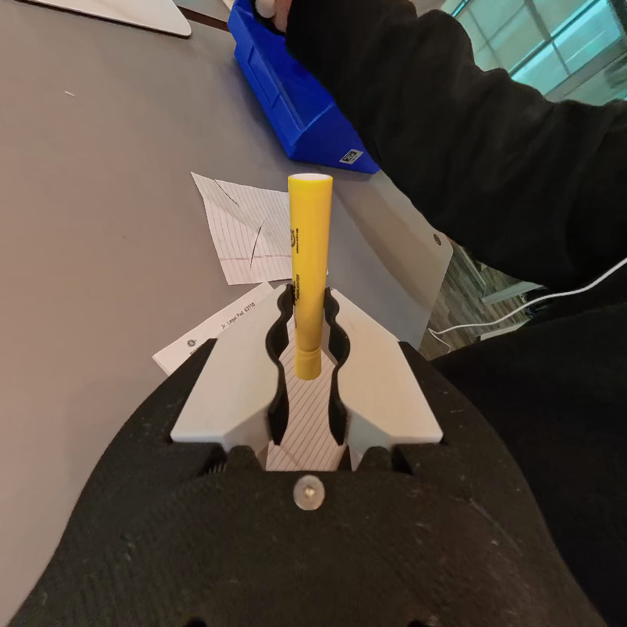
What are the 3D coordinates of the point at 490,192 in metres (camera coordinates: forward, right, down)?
(0.232, 0.157, -0.107)

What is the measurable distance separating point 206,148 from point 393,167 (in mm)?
208

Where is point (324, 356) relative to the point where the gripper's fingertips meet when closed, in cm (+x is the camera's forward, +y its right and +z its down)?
(13.5, 1.2, 6.1)

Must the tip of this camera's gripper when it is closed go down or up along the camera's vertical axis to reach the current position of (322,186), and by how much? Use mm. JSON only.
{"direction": "up", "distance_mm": 36}

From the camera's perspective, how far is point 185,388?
7.6 centimetres

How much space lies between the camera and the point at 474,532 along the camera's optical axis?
0.148 ft

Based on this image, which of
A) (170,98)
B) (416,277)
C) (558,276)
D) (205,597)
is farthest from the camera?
(416,277)

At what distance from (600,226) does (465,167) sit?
112 millimetres

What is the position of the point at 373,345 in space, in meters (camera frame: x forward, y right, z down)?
(0.092, 0.021, 0.011)

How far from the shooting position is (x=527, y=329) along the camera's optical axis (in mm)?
242

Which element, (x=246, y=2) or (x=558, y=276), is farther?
(x=246, y=2)

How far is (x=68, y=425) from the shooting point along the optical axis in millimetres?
151

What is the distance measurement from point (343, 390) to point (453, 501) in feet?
0.11

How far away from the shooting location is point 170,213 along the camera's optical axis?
0.24 meters

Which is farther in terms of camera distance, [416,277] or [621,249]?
[416,277]

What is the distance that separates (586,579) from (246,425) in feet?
0.70

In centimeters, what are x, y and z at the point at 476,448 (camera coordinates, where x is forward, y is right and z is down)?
(6.2, 3.8, 3.2)

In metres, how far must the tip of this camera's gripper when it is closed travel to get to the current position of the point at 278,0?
0.30

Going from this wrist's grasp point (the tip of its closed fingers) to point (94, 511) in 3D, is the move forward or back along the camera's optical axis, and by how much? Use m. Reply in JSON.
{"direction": "back", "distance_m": 0.102}

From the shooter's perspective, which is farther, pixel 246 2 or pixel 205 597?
pixel 246 2

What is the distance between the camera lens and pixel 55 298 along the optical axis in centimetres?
16.8

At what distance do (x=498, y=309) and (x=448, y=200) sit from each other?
4172 mm

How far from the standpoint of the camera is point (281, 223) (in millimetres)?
329

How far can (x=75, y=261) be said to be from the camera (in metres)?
0.18

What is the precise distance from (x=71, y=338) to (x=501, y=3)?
7.14 m

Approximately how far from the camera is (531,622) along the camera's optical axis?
0.121ft

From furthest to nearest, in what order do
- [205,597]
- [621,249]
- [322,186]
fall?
1. [621,249]
2. [322,186]
3. [205,597]
